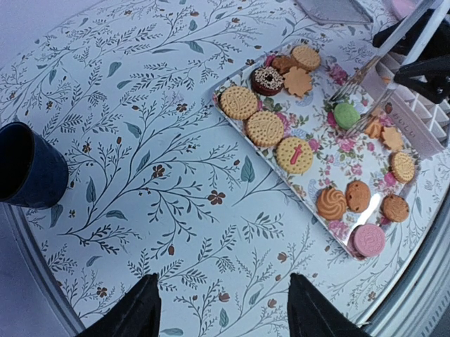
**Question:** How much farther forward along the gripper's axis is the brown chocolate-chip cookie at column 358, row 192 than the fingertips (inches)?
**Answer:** 6.9 in

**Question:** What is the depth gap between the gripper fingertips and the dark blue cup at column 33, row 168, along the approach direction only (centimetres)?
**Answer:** 10.5 cm

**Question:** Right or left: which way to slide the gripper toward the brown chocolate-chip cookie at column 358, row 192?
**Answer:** right

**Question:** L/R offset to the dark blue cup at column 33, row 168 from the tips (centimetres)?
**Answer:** left: 18.9 cm

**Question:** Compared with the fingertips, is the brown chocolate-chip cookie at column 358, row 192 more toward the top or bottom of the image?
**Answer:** top

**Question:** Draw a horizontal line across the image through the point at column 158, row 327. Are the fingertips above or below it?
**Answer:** above

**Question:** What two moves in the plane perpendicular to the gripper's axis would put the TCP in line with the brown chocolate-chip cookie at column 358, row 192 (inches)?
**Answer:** right: 7.0 in; down: 2.6 in

